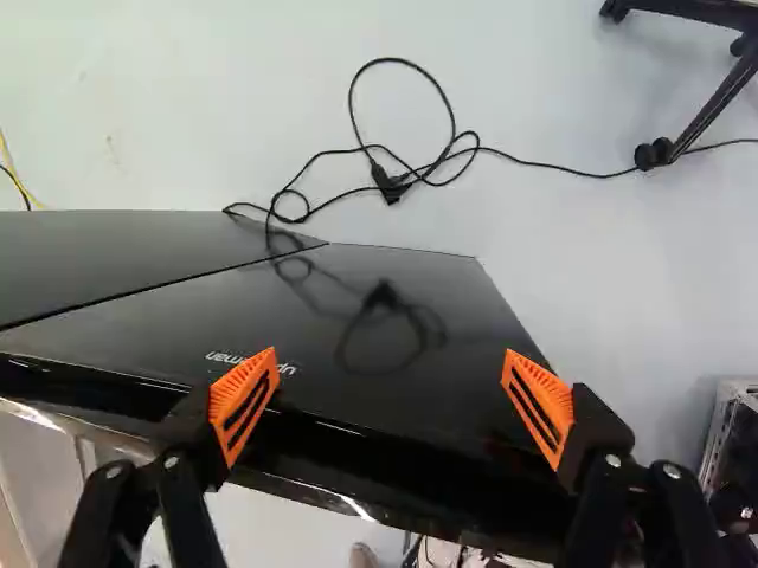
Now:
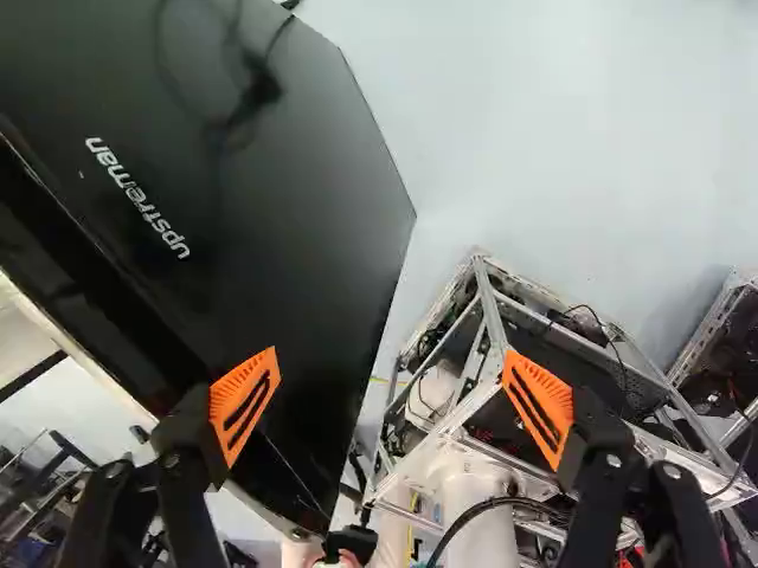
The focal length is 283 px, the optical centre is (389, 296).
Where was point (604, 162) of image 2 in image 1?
[565, 302]
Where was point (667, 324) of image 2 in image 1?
[679, 436]
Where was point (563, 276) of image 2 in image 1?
hidden
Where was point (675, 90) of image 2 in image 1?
[608, 244]
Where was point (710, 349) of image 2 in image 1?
[725, 461]
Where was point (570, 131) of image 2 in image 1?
[528, 282]
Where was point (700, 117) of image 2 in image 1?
[638, 260]
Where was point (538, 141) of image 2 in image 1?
[503, 291]
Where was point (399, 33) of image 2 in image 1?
[381, 231]
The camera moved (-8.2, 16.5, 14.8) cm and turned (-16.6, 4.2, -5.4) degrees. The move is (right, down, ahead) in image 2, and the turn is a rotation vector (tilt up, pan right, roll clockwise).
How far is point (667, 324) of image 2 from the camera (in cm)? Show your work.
Same point in image 1: (679, 436)
Lens distortion: too large to triangulate
Estimated depth: about 93.3 cm
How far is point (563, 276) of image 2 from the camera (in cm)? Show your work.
Same point in image 1: hidden, so can't triangulate
Estimated depth: about 89.4 cm
